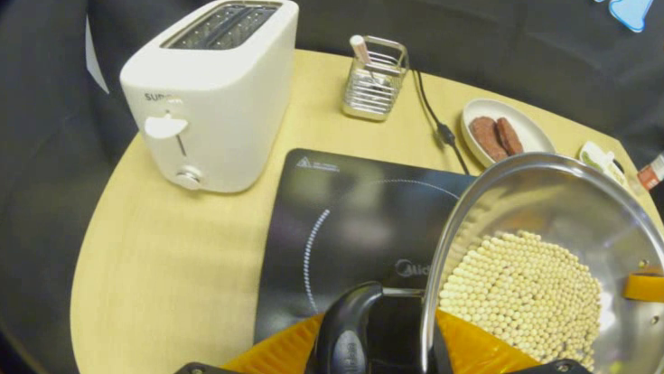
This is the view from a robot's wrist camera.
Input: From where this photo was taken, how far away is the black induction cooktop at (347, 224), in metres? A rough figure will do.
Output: Around 0.27 metres
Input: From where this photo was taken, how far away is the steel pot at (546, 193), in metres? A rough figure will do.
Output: Around 0.18 metres
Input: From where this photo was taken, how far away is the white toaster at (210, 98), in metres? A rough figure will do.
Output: Around 0.20 metres
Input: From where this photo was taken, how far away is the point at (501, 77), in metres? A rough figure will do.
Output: Around 0.54 metres
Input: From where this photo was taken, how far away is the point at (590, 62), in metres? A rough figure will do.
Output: Around 0.44 metres
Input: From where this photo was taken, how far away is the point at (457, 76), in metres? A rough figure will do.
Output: Around 0.56 metres
